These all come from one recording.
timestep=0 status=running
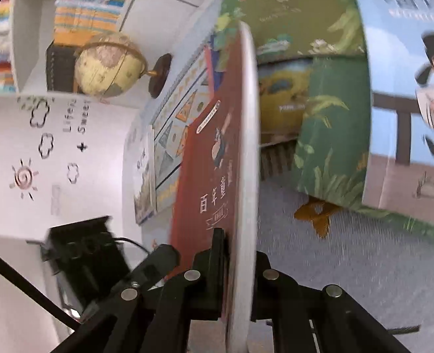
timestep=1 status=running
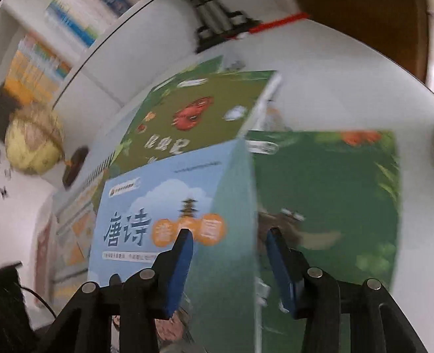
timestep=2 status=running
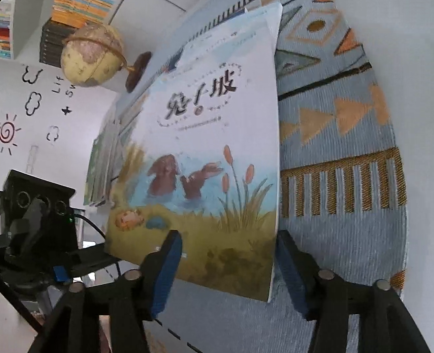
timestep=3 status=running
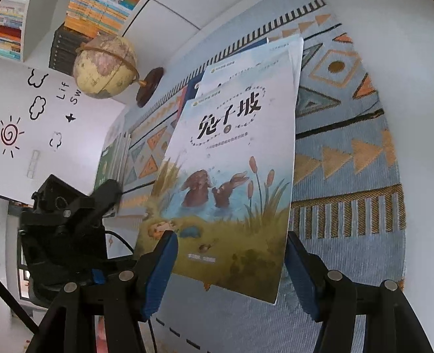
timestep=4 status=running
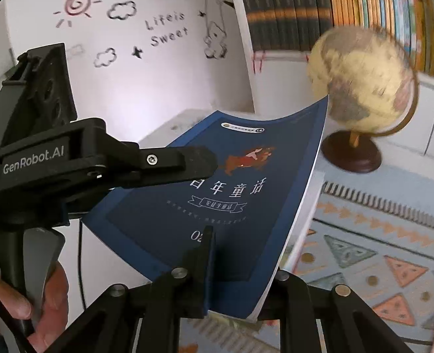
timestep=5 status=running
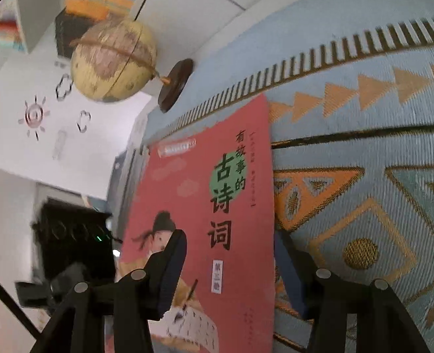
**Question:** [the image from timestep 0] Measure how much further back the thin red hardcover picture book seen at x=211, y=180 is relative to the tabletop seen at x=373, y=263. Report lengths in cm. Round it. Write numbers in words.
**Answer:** Eight centimetres.

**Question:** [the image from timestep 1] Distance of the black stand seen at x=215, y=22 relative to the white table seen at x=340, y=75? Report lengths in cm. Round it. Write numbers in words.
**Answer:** Thirty centimetres.

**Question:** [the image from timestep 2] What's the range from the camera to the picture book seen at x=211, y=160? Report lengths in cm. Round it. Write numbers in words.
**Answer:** Fourteen centimetres.

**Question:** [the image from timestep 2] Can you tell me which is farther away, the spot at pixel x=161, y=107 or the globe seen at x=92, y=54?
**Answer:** The globe seen at x=92, y=54.

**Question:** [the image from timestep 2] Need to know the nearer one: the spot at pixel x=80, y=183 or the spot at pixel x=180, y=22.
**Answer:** The spot at pixel x=180, y=22.

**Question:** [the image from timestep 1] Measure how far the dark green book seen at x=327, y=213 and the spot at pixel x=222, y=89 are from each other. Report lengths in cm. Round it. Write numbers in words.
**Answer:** Eighteen centimetres.

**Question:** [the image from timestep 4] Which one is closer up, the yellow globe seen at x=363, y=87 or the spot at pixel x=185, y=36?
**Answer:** The yellow globe seen at x=363, y=87.

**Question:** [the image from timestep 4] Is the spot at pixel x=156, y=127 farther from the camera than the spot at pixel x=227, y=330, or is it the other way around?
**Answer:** The spot at pixel x=156, y=127.

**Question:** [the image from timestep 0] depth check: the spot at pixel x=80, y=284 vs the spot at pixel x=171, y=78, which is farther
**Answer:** The spot at pixel x=171, y=78.

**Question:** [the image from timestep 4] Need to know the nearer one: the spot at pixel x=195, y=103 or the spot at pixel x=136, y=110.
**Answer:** The spot at pixel x=136, y=110.

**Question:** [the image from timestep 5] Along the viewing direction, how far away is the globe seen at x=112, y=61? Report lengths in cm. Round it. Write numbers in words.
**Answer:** Thirty centimetres.

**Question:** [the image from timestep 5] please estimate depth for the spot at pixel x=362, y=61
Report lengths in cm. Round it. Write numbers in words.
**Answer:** Eight centimetres.

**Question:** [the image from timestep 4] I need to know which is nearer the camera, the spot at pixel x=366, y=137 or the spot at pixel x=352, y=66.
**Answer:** The spot at pixel x=352, y=66.

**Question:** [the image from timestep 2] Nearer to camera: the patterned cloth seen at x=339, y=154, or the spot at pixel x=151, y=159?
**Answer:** The patterned cloth seen at x=339, y=154.

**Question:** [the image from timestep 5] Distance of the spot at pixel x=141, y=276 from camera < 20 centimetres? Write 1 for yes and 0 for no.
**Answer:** 1

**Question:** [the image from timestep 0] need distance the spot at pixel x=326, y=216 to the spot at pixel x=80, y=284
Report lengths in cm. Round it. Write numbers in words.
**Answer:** Twenty-three centimetres.

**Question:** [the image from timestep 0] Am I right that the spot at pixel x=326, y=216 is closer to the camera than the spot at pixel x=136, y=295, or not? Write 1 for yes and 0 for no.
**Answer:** 0

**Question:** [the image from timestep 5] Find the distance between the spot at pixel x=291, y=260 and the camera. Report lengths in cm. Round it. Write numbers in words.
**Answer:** Eight centimetres.

